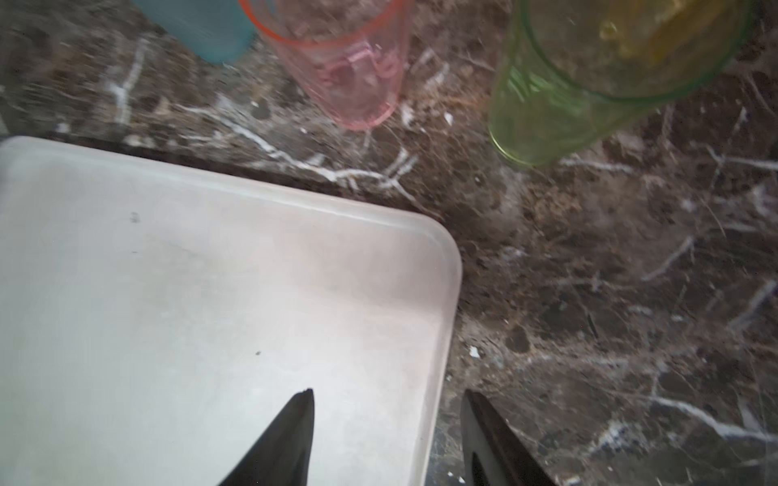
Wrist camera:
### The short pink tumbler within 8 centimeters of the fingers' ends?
no

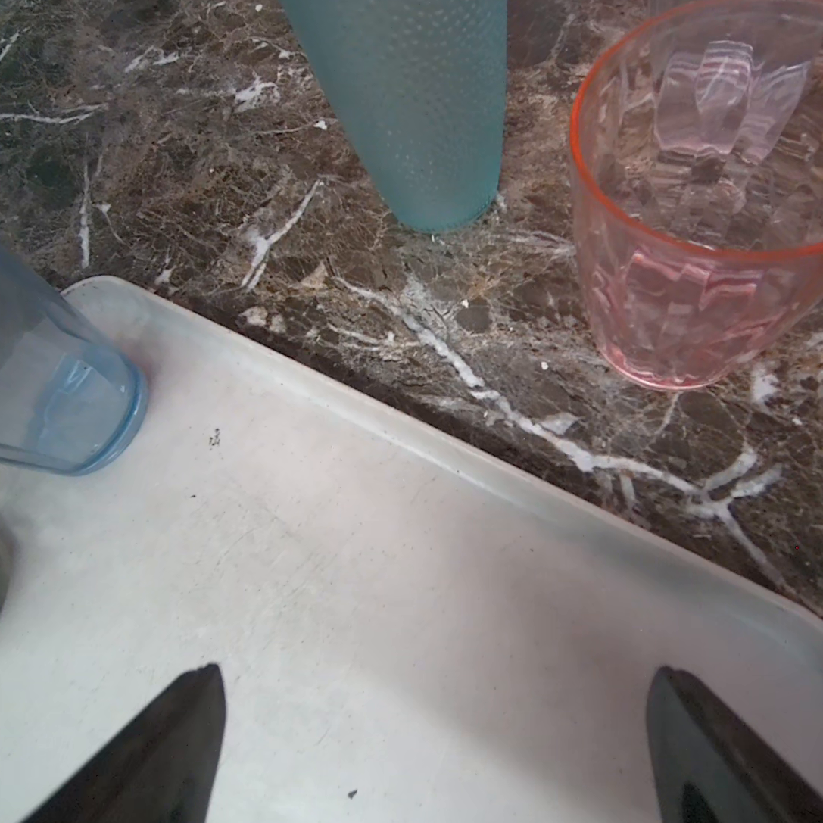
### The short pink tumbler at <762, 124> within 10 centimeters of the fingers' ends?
no

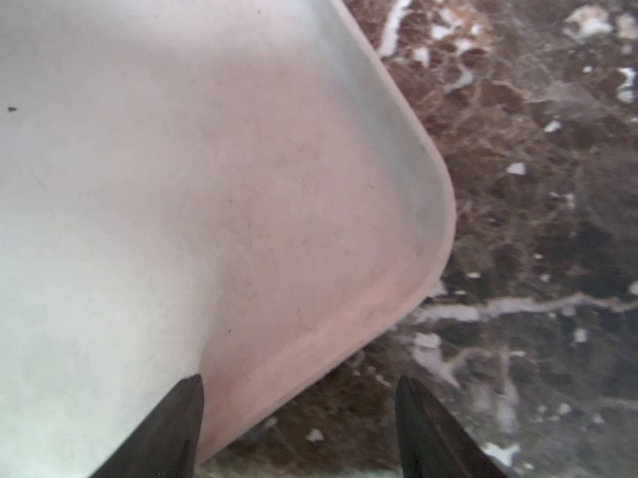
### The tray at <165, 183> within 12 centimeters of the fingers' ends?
yes

